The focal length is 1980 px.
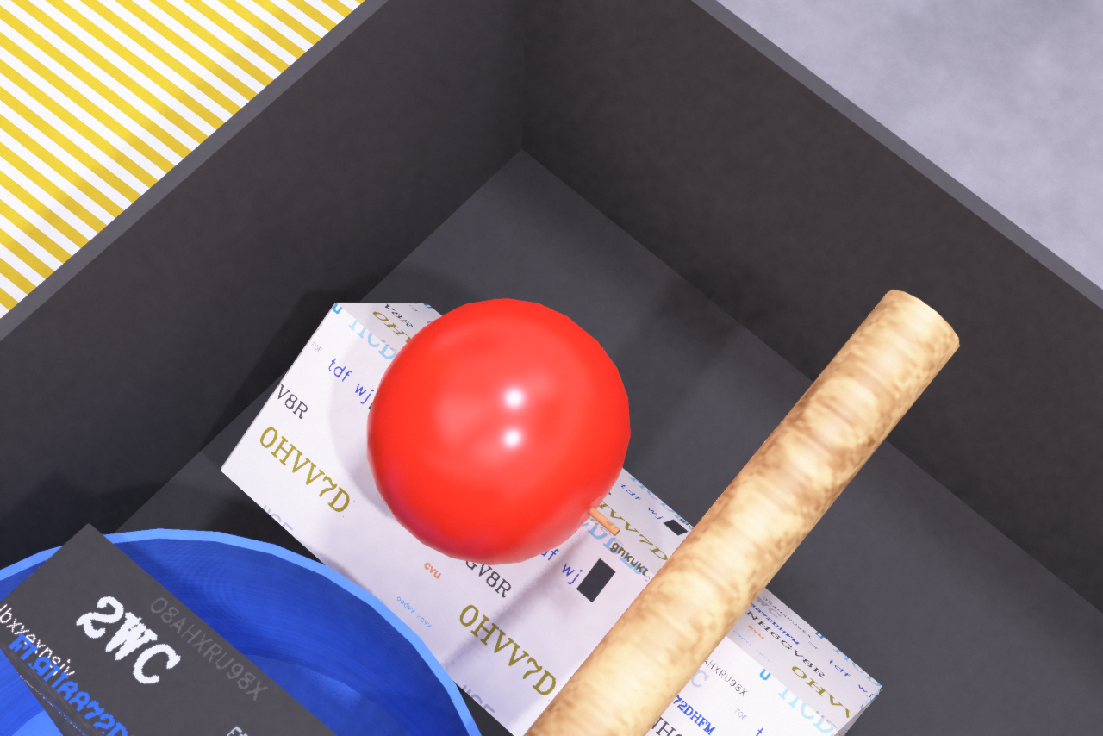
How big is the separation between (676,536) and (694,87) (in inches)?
5.77

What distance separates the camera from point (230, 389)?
704mm

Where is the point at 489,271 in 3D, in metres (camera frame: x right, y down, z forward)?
(-0.023, -0.037, 0.752)

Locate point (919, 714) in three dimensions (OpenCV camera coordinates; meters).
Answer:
(0.127, 0.120, 0.686)

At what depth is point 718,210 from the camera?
692 millimetres

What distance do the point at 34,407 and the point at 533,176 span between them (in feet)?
0.805

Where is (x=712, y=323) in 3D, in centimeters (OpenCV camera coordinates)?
(6.1, -1.7, 74.5)

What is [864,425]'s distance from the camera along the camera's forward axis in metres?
0.532

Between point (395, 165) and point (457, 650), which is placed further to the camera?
point (395, 165)

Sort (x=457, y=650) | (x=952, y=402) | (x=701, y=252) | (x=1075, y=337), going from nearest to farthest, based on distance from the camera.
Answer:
(x=1075, y=337), (x=457, y=650), (x=952, y=402), (x=701, y=252)

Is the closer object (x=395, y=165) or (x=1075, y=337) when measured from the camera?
(x=1075, y=337)

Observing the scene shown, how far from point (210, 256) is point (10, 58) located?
0.717 feet

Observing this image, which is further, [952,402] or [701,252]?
[701,252]

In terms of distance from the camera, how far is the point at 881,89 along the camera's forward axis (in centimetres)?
187.8

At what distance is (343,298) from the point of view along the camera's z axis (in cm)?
73.1

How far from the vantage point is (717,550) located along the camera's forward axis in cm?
52.3

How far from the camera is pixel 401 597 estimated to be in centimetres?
63.1

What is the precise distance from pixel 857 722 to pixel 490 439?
216 millimetres

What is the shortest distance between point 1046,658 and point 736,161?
20.8 cm

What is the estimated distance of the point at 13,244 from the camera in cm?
75.5

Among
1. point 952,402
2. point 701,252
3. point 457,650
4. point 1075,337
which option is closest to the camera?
point 1075,337

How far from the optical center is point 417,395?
1.796 feet

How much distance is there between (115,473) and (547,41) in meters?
0.211
